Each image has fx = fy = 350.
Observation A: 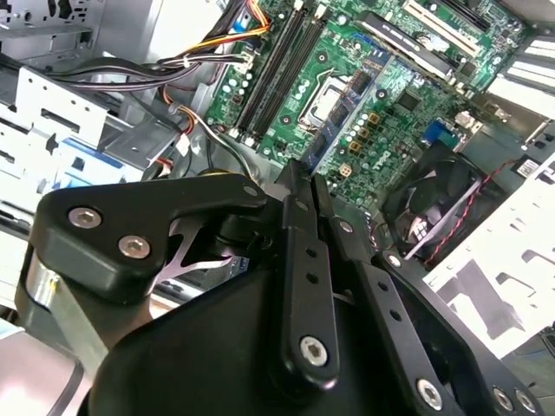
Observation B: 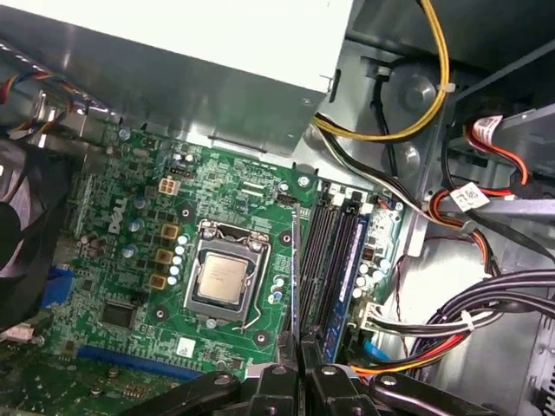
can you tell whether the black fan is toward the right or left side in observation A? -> right
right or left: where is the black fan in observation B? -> left
